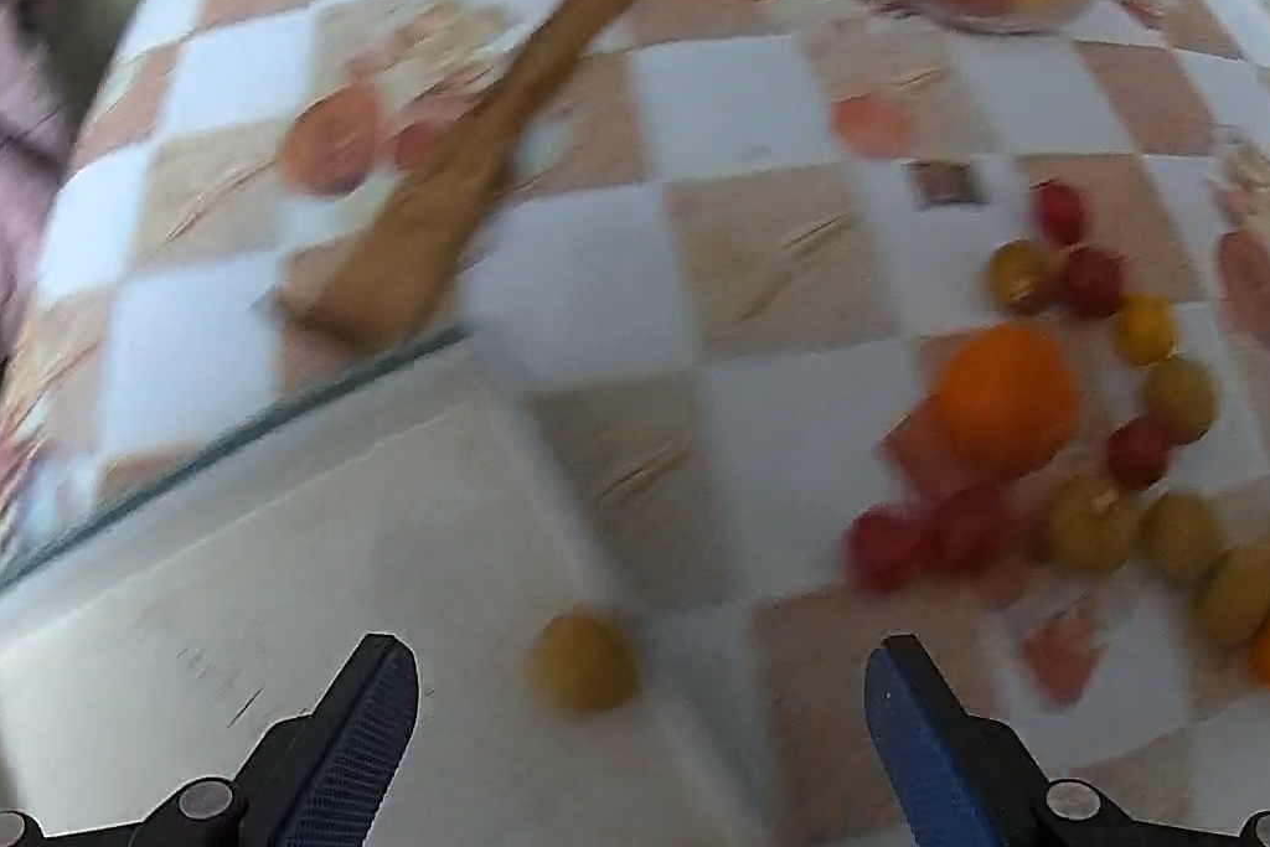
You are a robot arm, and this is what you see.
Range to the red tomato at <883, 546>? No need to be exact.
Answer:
18 centimeters or so.
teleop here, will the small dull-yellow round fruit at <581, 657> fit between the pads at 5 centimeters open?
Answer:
Yep
